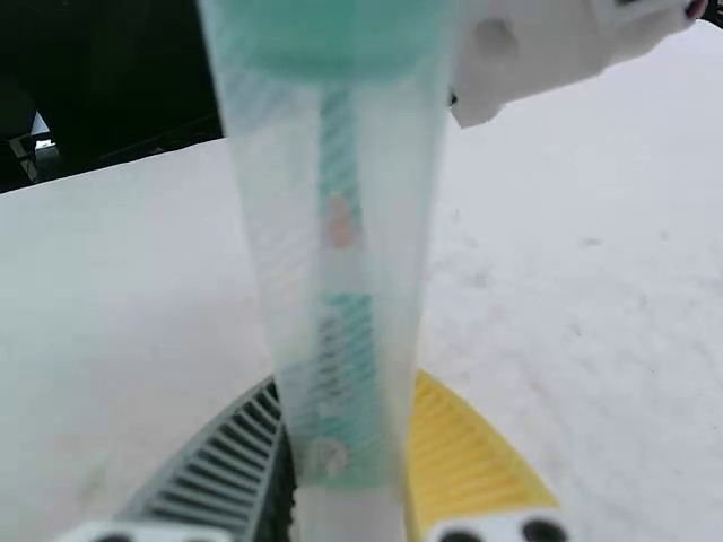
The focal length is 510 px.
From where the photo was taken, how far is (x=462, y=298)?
31.3 cm

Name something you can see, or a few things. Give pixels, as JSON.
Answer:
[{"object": "translucent pouch", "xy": [340, 226]}]

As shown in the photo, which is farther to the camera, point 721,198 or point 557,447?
point 721,198

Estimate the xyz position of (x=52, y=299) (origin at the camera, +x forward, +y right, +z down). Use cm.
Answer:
(33.1, -20.0, 1.9)

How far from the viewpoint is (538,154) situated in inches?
16.77

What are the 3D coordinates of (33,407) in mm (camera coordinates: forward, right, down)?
(274, -176, 73)

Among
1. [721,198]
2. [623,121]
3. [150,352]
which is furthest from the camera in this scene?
[623,121]

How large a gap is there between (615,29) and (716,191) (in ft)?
1.108

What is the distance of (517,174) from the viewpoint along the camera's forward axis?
1.331 ft

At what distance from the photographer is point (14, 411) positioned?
0.893 ft

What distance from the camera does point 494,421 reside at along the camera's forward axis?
25.3 centimetres

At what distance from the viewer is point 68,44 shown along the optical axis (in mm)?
539

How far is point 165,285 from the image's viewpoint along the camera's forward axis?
1.101 ft

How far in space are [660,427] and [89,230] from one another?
38.5 centimetres

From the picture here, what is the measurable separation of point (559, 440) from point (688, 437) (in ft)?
0.198

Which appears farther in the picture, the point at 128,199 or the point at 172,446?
the point at 128,199

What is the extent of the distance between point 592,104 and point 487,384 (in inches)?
13.45

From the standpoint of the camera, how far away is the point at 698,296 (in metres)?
0.305
